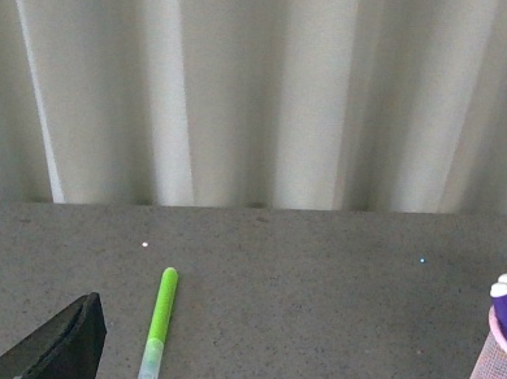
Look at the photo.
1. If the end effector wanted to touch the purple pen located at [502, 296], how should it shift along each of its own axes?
Right: 6.1 in, down: 6.3 in, forward: 7.7 in
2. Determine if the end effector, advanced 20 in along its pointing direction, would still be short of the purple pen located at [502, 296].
No
